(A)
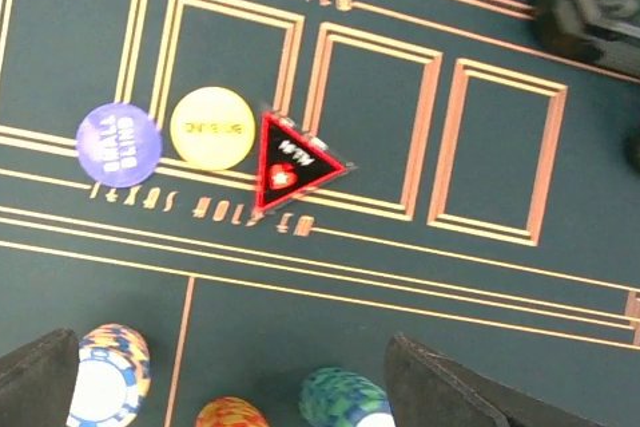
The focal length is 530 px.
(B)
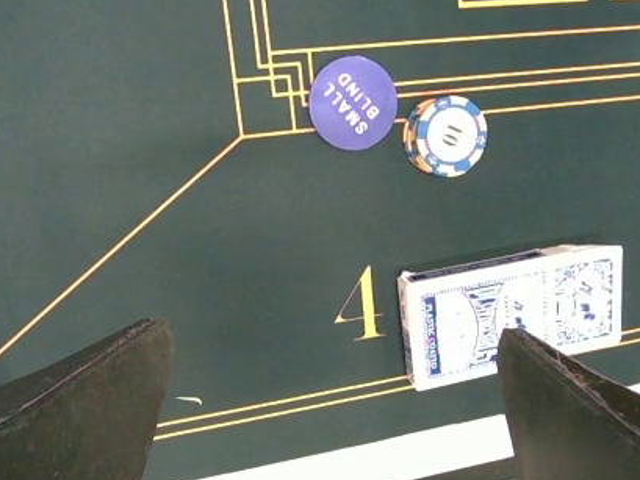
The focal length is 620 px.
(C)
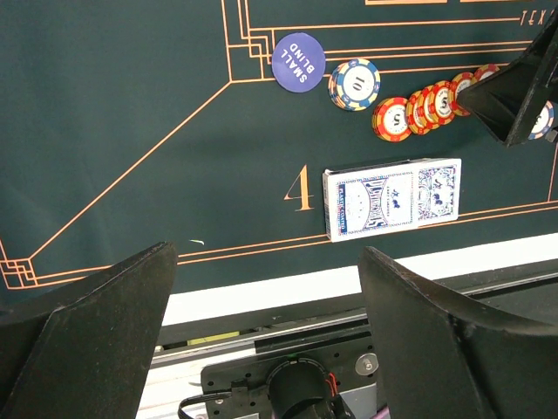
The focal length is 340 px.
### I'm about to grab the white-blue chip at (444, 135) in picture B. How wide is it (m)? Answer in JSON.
{"estimate_m": 0.039}

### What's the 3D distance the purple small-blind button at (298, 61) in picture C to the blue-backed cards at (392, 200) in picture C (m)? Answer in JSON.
{"estimate_m": 0.155}

